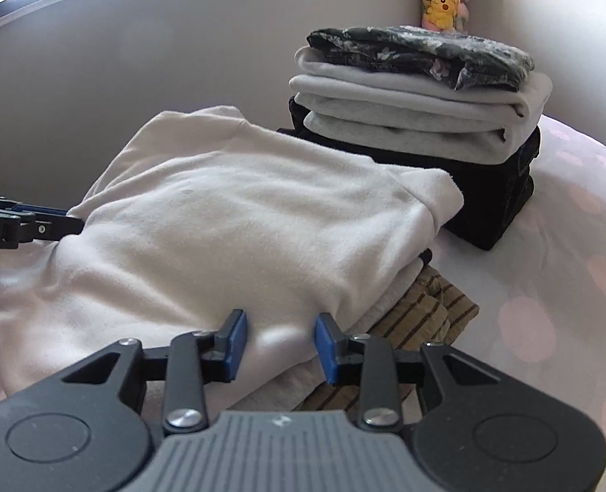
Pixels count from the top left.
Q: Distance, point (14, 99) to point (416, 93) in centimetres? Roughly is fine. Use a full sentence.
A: The estimated distance from point (416, 93) to point (14, 99) is 113cm.
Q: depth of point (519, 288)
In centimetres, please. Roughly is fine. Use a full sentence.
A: Looking through the camera, point (519, 288) is about 30cm away.
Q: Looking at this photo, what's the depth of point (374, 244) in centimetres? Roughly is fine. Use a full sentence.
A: Looking through the camera, point (374, 244) is about 14cm away.
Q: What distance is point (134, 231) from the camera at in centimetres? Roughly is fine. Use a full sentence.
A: Along the camera's viewing axis, point (134, 231) is 15cm out.
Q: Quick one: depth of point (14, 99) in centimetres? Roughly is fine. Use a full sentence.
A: Point (14, 99) has a depth from the camera of 68cm.
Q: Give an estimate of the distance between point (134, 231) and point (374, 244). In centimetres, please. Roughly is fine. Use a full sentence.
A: In the real scene, point (134, 231) and point (374, 244) are separated by 11cm, point to point.
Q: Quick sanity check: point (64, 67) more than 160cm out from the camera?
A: no
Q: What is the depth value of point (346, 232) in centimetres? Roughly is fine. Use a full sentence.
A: Relative to the camera, point (346, 232) sits at a depth of 15cm.
